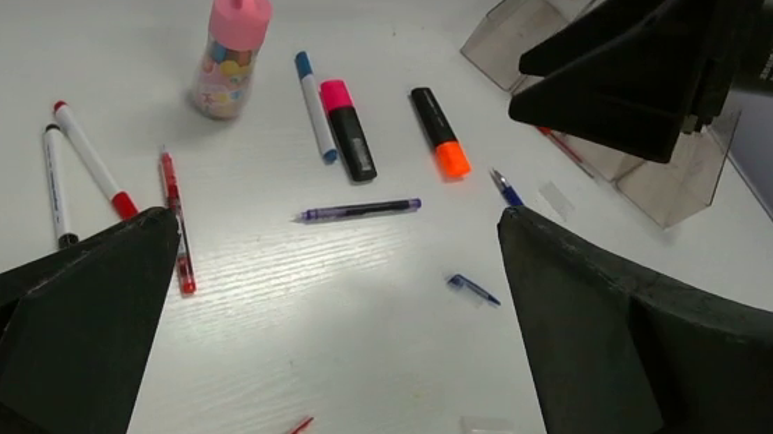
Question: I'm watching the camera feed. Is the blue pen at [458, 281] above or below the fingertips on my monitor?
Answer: The blue pen at [458, 281] appears below the fingertips in the 2D image.

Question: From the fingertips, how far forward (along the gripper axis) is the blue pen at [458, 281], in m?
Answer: Looks like 0.133 m.

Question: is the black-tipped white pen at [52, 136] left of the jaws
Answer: yes

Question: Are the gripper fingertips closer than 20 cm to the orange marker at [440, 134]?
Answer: no

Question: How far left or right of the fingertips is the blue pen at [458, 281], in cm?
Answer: Roughly 9.3 cm right.

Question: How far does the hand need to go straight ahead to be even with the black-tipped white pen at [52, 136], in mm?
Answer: That'd be 187 mm.

